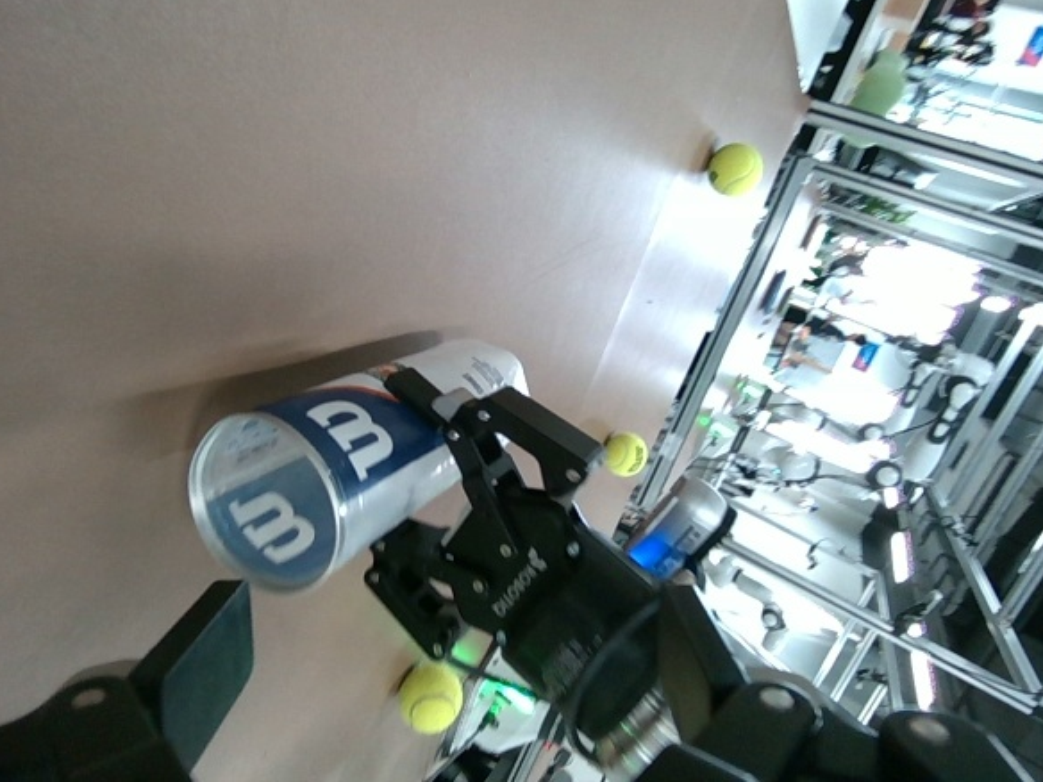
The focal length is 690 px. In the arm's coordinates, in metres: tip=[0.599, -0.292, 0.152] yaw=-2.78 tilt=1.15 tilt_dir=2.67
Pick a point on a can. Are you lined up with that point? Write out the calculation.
Can: pixel (304, 479)
Where the gripper would land if lowered vertically: (57, 360)
Error right in the image ≈ 0.031 m
Error up in the image ≈ -0.057 m
Image right, in the arm's axes = (cos(yaw), sin(yaw)) = (cos(-2.78), sin(-2.78)) = (-0.935, -0.354)
Image up, in the arm's axes = (-sin(yaw), cos(yaw)) = (0.354, -0.935)
Move = error right × image right + error up × image up = 0.031 × (-0.935, -0.354) + (-0.057) × (0.354, -0.935) = (-0.049, 0.042) m
Goal = tip + move = (0.599, -0.292) + (-0.049, 0.042) = (0.550, -0.250) m
Distance to move = √((-0.049)² + 0.042²) = 0.065 m
Lined up (within 0.02 m)? 0.065 ≥ 0.02, so no
